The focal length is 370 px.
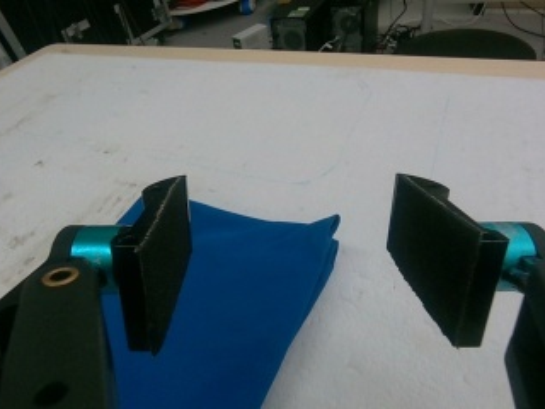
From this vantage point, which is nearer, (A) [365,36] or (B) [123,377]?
(B) [123,377]

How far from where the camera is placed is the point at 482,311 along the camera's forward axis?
0.08 m

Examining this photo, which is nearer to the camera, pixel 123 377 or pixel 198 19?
pixel 123 377

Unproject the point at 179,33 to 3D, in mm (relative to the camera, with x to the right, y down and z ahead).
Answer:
(-628, -1156, 2459)

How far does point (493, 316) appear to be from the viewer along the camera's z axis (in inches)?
7.88

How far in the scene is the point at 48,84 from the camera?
1.749 feet

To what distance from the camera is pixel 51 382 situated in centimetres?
4.6

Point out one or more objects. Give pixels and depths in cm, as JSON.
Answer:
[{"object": "cloth", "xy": [242, 282], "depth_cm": 22.6}]

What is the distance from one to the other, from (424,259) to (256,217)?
19.0cm

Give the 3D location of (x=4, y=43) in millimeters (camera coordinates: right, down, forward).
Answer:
(-1211, -728, 1595)

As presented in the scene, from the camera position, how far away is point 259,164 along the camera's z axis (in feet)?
1.05

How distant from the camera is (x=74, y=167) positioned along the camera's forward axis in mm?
358

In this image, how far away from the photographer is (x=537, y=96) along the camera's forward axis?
0.33 m

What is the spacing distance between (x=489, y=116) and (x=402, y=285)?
19.3 cm

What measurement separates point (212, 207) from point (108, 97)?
0.958 ft

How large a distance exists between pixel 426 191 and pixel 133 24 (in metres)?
2.39

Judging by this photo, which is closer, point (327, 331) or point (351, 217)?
point (327, 331)

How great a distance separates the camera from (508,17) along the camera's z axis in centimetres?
191.5
